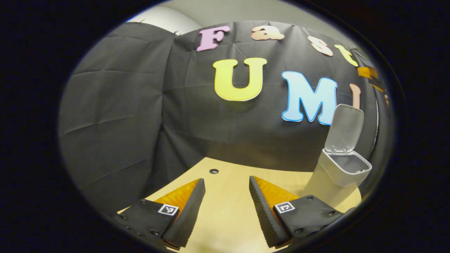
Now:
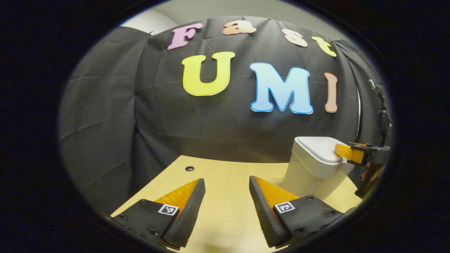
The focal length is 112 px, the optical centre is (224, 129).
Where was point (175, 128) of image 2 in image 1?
[204, 130]
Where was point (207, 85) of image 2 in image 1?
[239, 91]
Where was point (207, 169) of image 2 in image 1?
[231, 173]
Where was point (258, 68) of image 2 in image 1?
[290, 77]
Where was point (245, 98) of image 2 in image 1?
[277, 106]
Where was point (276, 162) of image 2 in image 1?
[301, 171]
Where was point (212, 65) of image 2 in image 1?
[244, 71]
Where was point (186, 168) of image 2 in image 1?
[210, 171]
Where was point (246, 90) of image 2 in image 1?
[278, 98]
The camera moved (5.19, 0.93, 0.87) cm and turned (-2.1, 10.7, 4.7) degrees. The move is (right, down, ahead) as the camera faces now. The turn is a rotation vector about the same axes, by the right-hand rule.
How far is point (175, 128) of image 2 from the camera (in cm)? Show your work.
In image 1: (204, 130)
Lens distortion: small
Corrected for the turn = (204, 130) rotated by (2.1, -10.7, -4.7) degrees = (181, 128)
Parallax in x = 181 - 175 = 6 px, too small to triangulate
Depth by eye ≈ 69.6 cm
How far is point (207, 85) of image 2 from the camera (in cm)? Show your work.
In image 1: (239, 91)
Lens distortion: too large to triangulate
Depth by eye ≈ 59.9 cm
